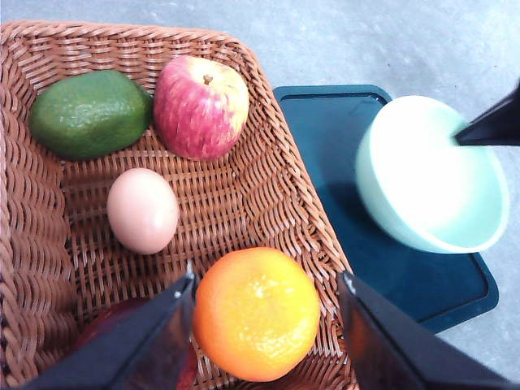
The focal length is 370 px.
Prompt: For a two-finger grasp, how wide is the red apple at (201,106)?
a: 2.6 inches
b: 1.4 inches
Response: a

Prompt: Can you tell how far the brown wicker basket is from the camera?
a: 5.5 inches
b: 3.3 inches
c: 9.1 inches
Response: c

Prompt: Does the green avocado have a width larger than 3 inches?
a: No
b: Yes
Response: a

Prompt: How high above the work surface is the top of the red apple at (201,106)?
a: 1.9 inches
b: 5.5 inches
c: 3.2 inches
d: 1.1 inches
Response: c

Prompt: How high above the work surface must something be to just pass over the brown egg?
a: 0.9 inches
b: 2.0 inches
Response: b

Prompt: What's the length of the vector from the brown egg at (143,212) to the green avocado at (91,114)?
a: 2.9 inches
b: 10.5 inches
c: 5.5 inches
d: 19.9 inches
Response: a

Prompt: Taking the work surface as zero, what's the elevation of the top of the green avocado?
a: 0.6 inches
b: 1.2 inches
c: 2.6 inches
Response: c

